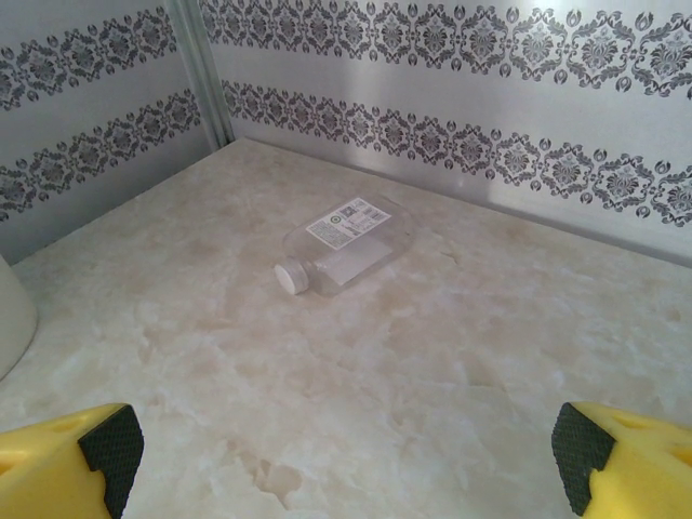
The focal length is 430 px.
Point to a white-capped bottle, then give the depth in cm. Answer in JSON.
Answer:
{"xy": [330, 243], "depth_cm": 47.2}

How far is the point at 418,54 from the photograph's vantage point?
52.9cm

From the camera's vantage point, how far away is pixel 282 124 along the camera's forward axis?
751 millimetres

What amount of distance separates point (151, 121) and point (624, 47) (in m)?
0.70

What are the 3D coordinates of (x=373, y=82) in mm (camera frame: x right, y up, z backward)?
(38, 253, -592)

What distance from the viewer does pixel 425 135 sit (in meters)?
0.59

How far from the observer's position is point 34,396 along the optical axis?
0.42 metres

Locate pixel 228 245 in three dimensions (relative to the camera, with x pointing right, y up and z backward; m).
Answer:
(-0.158, 0.024, -0.573)

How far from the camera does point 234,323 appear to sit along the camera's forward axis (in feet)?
1.53

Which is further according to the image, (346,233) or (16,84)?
(16,84)

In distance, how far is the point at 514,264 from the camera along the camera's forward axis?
491 mm

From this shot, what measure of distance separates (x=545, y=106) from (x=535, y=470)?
1.235 feet

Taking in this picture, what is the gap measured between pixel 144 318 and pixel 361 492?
0.31m

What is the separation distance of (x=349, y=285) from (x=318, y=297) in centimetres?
3.9

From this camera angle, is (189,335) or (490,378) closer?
(490,378)

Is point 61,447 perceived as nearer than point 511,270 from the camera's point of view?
Yes

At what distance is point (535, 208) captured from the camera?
0.55 m

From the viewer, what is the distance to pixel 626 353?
1.280 ft
